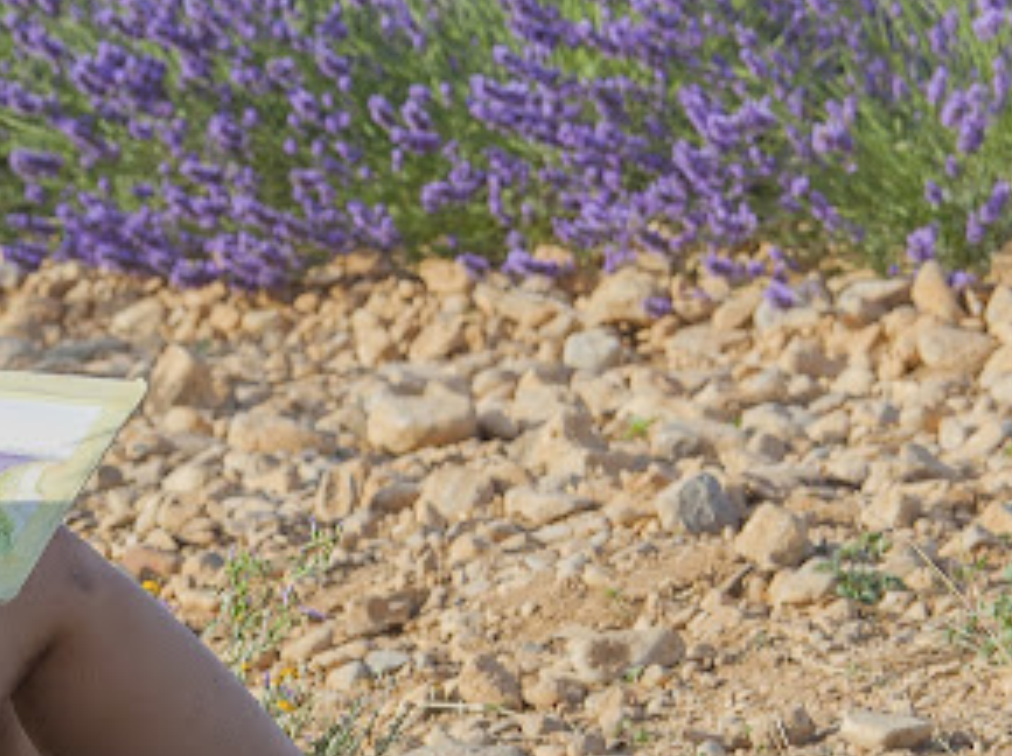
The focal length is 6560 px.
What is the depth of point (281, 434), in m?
8.445
